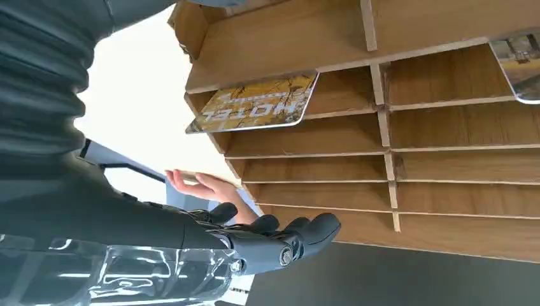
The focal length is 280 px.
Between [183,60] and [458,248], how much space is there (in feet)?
0.80

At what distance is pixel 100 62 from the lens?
0.25 meters

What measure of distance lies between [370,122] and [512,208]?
0.09 metres

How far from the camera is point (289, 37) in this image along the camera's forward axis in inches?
5.30

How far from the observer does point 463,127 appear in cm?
13.0

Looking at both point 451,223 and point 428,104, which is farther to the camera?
point 451,223

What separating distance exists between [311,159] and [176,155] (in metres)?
0.38

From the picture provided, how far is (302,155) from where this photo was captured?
0.16 m

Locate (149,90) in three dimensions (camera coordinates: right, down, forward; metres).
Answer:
(-0.130, -0.069, 0.293)

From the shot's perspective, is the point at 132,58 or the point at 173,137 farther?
the point at 173,137

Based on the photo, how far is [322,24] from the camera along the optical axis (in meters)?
0.13

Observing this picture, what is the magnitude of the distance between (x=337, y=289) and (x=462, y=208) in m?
0.15

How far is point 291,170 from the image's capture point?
7.34 inches

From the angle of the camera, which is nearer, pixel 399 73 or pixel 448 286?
pixel 399 73

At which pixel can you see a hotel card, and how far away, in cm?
[258,105], 11.6 cm

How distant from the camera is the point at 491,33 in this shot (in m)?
0.09

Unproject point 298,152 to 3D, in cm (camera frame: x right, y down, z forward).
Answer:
(1.6, -0.2, 16.2)

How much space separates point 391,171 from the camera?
15.0 centimetres
